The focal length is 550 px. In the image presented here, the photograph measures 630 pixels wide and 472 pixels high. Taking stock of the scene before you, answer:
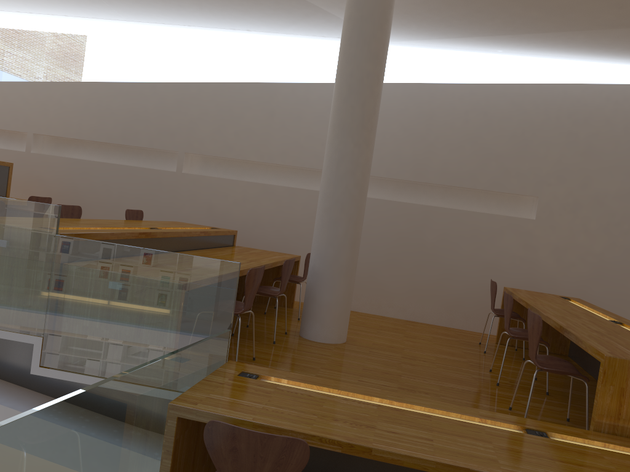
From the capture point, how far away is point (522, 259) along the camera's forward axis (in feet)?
20.4

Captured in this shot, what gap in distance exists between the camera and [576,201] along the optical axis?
20.0ft

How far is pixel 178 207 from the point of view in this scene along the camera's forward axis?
698 cm

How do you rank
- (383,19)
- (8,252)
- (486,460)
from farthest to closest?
1. (383,19)
2. (8,252)
3. (486,460)

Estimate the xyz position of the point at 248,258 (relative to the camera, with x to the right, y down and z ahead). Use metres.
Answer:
(-0.61, 0.21, 5.06)

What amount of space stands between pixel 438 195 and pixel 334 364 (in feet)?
10.5

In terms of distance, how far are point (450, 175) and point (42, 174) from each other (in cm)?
534

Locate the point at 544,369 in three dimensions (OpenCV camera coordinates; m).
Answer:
(1.35, 0.79, 3.21)

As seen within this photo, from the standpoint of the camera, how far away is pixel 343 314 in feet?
15.7

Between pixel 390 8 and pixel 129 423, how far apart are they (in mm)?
3963

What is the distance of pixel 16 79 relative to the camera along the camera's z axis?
7519 mm

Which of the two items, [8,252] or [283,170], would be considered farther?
[283,170]

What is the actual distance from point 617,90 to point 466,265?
2.53 m

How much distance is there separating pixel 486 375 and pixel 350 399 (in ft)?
7.02

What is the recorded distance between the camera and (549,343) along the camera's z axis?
224 inches

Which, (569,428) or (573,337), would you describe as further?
(573,337)

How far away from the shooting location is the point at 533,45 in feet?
19.3

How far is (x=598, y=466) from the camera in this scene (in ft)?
7.36

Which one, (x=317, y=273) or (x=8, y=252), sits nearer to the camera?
(x=8, y=252)

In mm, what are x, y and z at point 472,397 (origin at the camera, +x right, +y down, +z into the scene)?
(1081, 1110, 3752)

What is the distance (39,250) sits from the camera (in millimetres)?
3138

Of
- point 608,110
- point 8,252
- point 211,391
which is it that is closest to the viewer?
point 211,391

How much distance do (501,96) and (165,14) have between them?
414 centimetres
